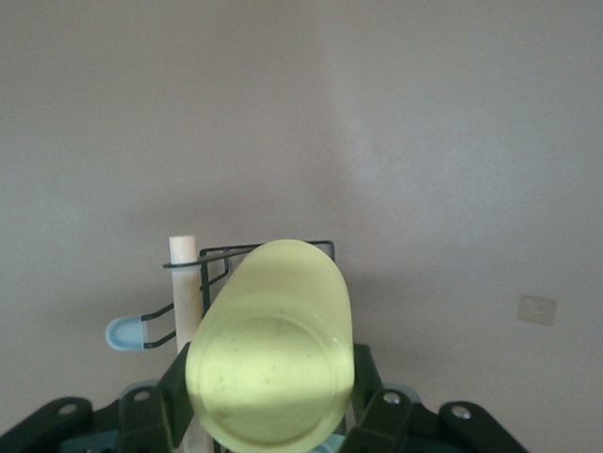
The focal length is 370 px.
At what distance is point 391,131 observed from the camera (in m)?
0.34

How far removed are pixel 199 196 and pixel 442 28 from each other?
281 mm

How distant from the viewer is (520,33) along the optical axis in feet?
1.05

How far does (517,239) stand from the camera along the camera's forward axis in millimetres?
322

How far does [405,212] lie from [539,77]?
165mm

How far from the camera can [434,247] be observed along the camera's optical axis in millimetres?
334

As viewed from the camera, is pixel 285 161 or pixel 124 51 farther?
pixel 124 51

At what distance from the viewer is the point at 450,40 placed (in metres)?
0.33

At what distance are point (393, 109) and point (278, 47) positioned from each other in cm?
12.9

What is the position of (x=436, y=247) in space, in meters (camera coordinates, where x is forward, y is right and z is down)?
(0.333, 0.122, 0.018)

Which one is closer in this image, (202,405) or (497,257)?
(202,405)

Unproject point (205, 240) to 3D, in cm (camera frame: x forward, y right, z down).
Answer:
(37.1, -10.0, 1.2)

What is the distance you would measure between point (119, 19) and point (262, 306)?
407 millimetres

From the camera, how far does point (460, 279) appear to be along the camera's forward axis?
0.33 m

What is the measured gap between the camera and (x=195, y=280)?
0.19m

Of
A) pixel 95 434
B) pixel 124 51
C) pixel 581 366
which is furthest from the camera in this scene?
pixel 124 51

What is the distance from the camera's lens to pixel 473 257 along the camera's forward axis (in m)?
0.33
